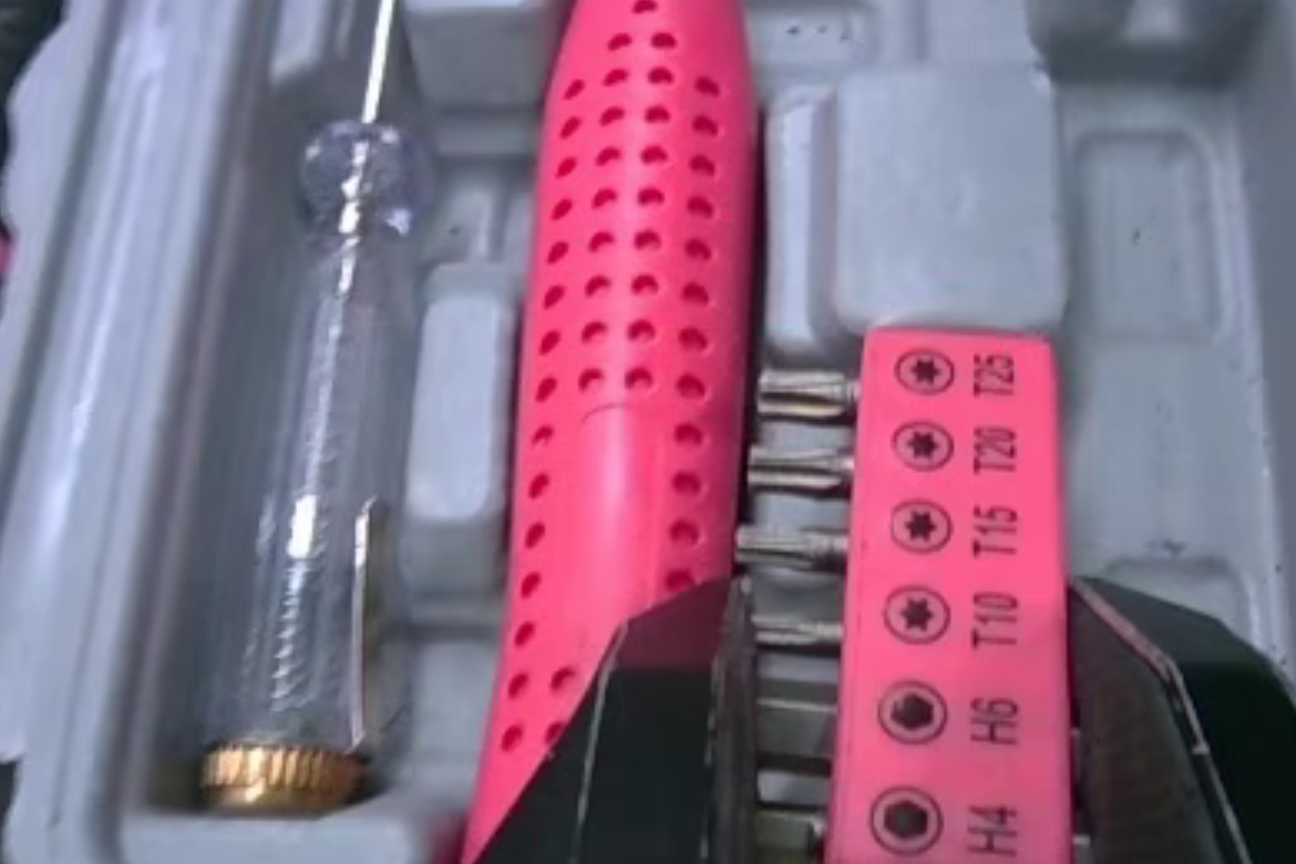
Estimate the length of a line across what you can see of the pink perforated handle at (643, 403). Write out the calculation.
True size: about 2.1 cm
Opposite edges: (520, 390), (741, 414)
Size in pixels = sqrt((741 - 520)^2 + (414 - 390)^2) = 222 px
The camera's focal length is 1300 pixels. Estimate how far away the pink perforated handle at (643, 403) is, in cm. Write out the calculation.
Depth = focal length * true size / size in pixels = 1300 * 2.1 / 222 = 12.3 cm
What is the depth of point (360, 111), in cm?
13.3
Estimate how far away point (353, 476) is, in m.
0.124
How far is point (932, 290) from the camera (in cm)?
11.8
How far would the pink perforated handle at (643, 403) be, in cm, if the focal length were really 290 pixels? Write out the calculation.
Depth = focal length * true size / size in pixels = 290 * 2.1 / 222 = 2.7 cm
